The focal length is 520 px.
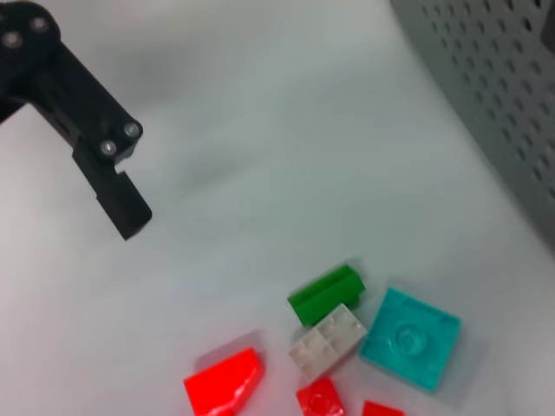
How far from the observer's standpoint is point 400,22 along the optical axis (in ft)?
0.91

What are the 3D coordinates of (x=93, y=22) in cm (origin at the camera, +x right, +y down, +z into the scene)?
(-11.5, -11.5, 32.2)

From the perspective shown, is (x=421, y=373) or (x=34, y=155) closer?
(x=421, y=373)

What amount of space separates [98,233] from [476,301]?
0.18 meters

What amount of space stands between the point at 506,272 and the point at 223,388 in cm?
13.2

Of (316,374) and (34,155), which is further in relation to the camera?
(34,155)

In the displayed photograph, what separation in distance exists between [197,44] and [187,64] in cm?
1.4

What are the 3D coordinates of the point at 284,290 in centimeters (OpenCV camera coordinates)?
(0.1, 3.7, 24.2)

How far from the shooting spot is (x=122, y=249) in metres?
0.26

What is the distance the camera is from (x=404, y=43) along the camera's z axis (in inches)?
10.81

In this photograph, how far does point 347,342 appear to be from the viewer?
0.22 m

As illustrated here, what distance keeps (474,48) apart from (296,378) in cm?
15.0

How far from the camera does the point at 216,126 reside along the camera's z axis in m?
0.28

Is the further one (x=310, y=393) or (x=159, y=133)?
(x=159, y=133)

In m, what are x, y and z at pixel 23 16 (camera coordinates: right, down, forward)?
(-0.074, -0.055, 0.150)

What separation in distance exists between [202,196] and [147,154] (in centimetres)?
4.1

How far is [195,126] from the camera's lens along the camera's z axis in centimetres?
28.3

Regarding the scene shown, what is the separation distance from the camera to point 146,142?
0.928 ft

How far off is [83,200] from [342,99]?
0.477 feet

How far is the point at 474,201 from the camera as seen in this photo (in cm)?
24.6

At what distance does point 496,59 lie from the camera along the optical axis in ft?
0.61
